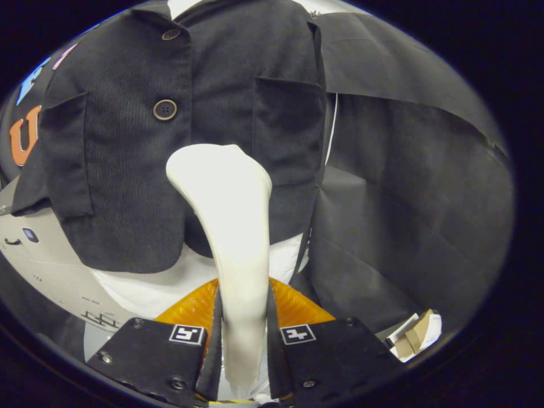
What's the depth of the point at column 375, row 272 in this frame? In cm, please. roughly 72.2 centimeters
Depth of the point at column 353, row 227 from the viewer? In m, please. roughly 0.803 meters
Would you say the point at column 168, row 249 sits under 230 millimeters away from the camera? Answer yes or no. yes
